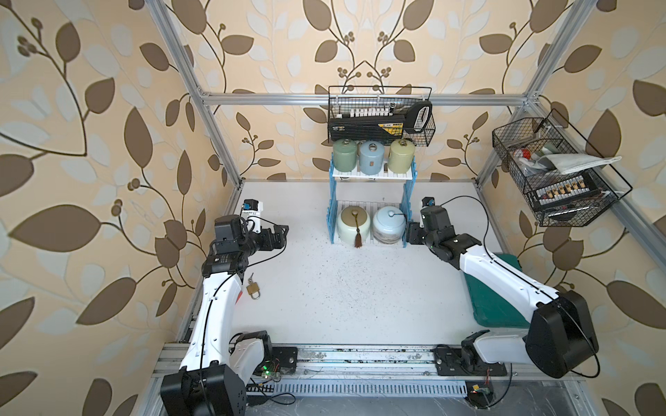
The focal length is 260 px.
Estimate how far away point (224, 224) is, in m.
0.58
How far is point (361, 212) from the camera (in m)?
0.96
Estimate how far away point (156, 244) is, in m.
0.74
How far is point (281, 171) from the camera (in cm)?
123.0
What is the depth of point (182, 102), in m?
0.87
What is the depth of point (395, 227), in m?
0.92
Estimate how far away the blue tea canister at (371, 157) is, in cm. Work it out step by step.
True size ≈ 8.1 cm
Edge pixels: (358, 157), (384, 157)
Apparent size = 384 - 358 = 26 px
Depth = focal length * true size / apparent size = 260 * 8.1 / 26 = 81.0 cm
